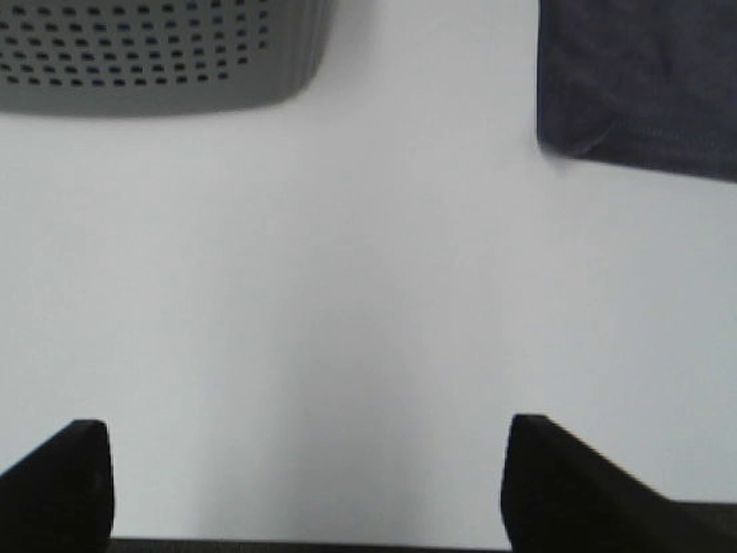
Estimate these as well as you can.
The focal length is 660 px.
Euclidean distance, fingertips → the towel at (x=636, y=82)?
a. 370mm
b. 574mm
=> a. 370mm
